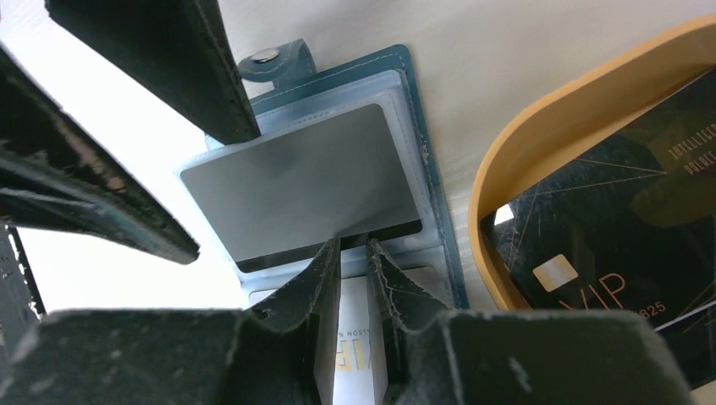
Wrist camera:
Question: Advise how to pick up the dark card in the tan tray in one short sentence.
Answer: Lift it gently by an edge, taking care not to bend it or catch the tray wall.

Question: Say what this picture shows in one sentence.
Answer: Dark gripper fingers reach over a blue-edged card holder with a grey card on a white surface, beside a tan tray containing a dark card marked VIP.

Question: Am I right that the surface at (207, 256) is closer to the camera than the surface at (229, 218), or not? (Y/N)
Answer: N

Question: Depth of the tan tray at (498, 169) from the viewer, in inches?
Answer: 4.3 inches

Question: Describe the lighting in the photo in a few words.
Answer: Bright, with some glare and shadows.

